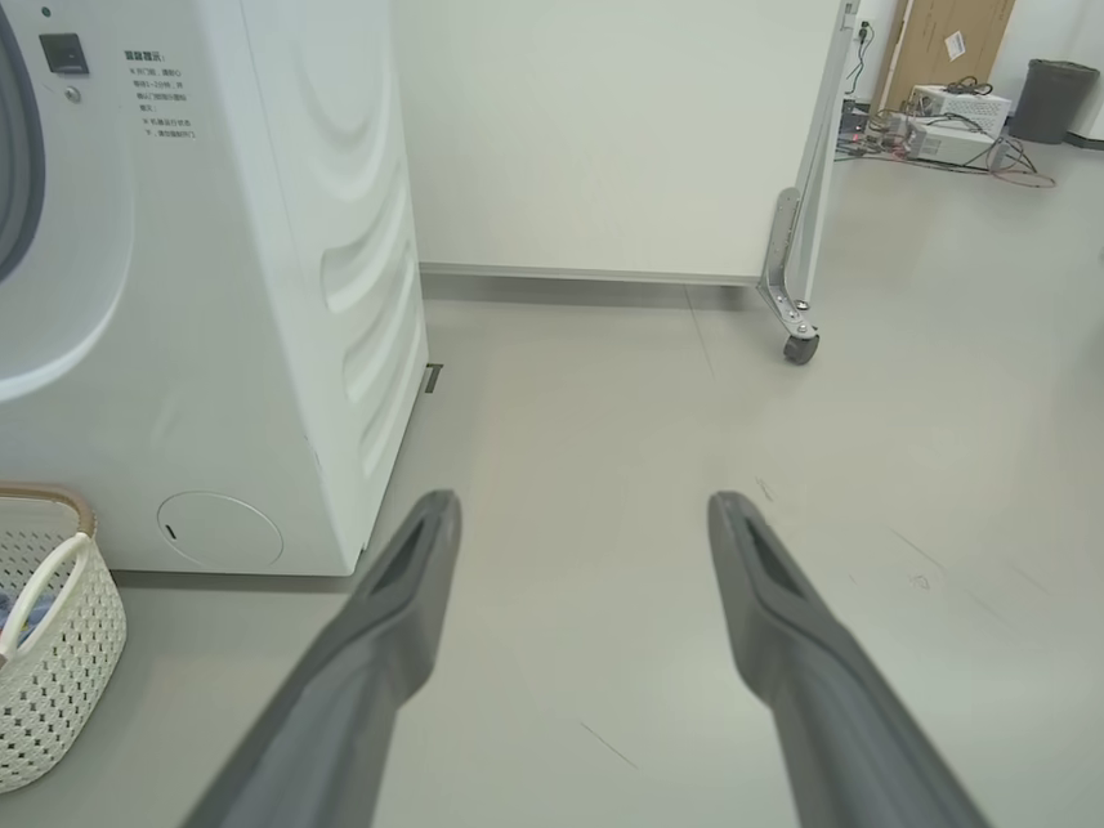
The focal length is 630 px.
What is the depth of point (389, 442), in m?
0.76
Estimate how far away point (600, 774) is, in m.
0.52
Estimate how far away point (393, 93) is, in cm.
72.7
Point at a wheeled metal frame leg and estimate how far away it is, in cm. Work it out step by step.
Pixel: (791, 307)
Opposite edges: (775, 208), (794, 364)
Apparent size = sqrt((794 - 775)**2 + (364 - 208)**2) = 157 px
True size ~ 26.8 cm
Distance = focal length * true size / apparent size = 630 * 26.8 / 157 = 107.5 cm
